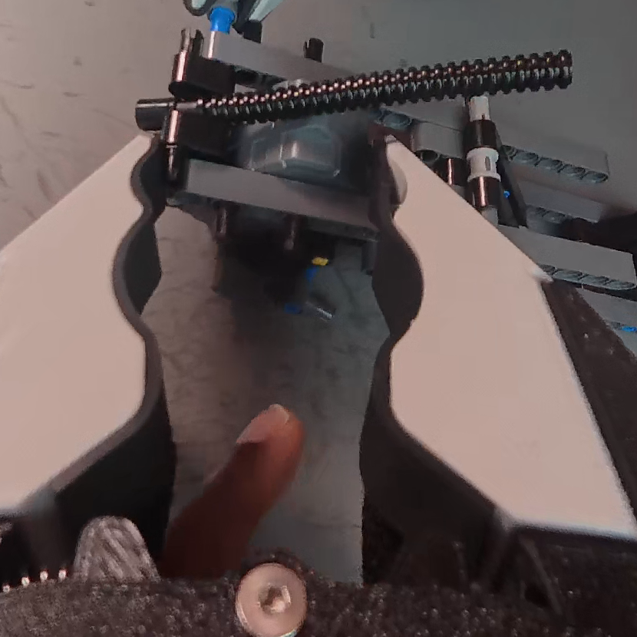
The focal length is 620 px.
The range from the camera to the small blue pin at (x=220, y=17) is 5in.
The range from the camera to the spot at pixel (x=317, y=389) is 7in.
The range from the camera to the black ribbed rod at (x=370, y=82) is 5in.
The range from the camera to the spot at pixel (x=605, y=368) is 3in.
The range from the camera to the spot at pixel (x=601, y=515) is 3in.
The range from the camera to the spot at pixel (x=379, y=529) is 7in.
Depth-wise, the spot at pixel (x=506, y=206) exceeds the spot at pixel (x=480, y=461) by 4in.
